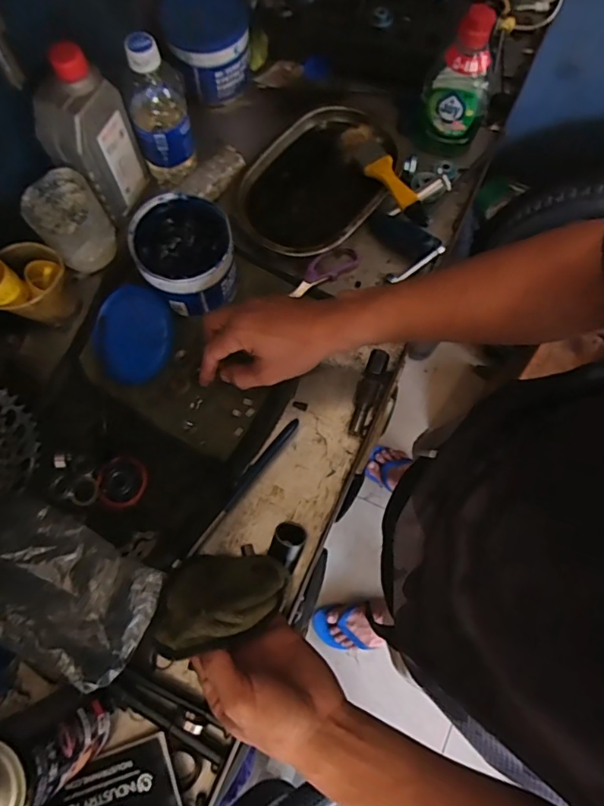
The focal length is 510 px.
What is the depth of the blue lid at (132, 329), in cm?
54.4
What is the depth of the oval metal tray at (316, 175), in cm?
61.8
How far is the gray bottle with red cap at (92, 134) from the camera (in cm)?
52.6
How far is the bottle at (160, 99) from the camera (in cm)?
55.8
